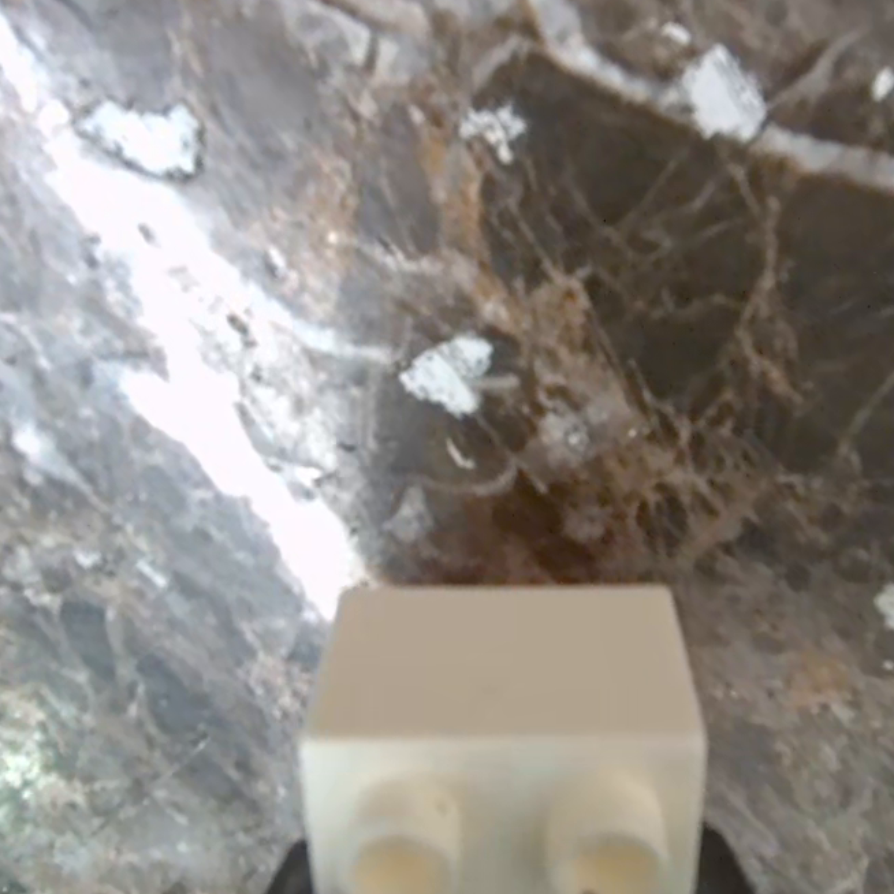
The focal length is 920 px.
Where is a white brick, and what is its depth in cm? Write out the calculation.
Position in the image: (506, 684)
Endpoints: (317, 887), (693, 887)
Apparent size = 693 − 317 = 376 px
Actual size ≈ 3.1 cm
Distance from the camera = focal length × actual size / apparent size = 920 × 3.1 / 376 = 7.6 cm
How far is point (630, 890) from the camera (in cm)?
7.3
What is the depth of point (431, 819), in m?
0.07
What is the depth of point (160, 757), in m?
0.12
